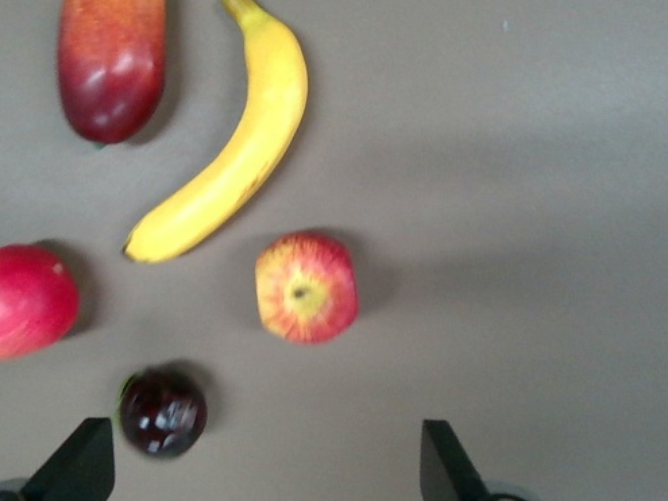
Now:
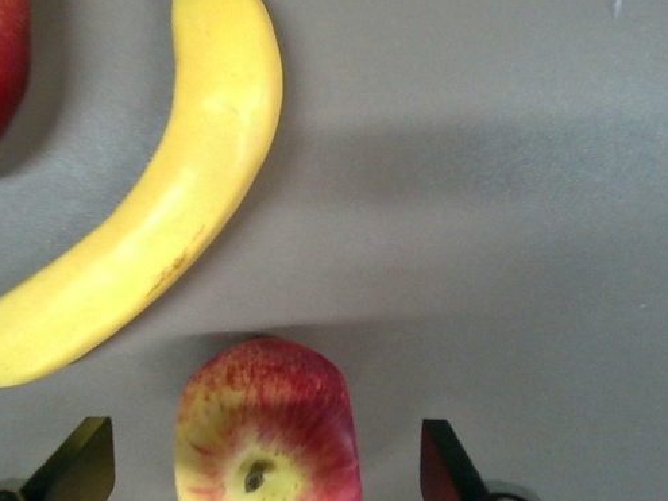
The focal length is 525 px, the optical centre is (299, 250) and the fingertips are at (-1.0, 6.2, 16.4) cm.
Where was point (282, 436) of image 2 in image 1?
[313, 268]
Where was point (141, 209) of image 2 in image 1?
[232, 153]
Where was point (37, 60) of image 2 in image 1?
[166, 75]
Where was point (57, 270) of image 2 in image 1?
[186, 190]
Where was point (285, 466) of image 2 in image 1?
[315, 286]
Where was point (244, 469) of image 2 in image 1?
[294, 288]
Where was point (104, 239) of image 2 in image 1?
[213, 171]
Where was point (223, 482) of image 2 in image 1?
[283, 294]
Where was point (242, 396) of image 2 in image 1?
[291, 248]
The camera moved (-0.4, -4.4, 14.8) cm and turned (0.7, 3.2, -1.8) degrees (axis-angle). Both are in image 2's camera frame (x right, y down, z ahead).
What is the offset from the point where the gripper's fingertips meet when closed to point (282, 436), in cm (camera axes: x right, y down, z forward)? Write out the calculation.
Same point in image 1: (313, 268)
Lens distortion: small
Without the rotation = (313, 268) rotated by (-0.7, -3.2, 1.8) degrees = (283, 274)
Shift in y = 274 - 436 = -162 px
Pixels from centre = 274 - 250 = 24 px
Depth = (focal length * move down - pixels from centre * move ahead) / shift = (525 * (-4.4) - 24 * 14.8) / (-162) = (-2310 - 355.2) / (-162) = -2665.2 / (-162) = 16.5 cm
Right of the camera = (x - centre x) * depth / focal length = (282 - 299) * 16.5 / 525 = -0.5 cm
Down from the camera = (y - centre y) * depth / focal length = (436 - 250) * 16.5 / 525 = 5.8 cm
Offset = (right, down, depth) - fingertips = (-0.5, 5.8, 16.5) - (-1.0, 6.2, 16.4) = (0.5, -0.4, 0.1) cm
Would the fingertips close on that exact spot? yes
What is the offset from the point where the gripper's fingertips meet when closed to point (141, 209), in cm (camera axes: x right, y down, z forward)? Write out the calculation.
Same point in image 1: (232, 153)
Lens distortion: small
Without the rotation = (232, 153) rotated by (-0.7, -3.2, 1.8) degrees = (205, 156)
Shift in x = 205 - 141 = 64 px
Pixels from centre = 205 - 299 = -94 px
Depth = (focal length * move right - pixels from centre * move ahead) / shift = (525 * (-0.4) - (-94) * 14.8) / 64 = (-210 - (-1391.2)) / 64 = 1181.2 / 64 = 18.5 cm
Right of the camera = (x - centre x) * depth / focal length = (141 - 299) * 18.5 / 525 = -5.6 cm
Down from the camera = (y - centre y) * depth / focal length = (209 - 250) * 18.5 / 525 = -1.4 cm
Offset = (right, down, depth) - fingertips = (-5.6, -1.4, 18.5) - (-1.0, 6.2, 16.4) = (-4.6, -7.6, 2.1) cm
Would the fingertips close on that exact spot? no
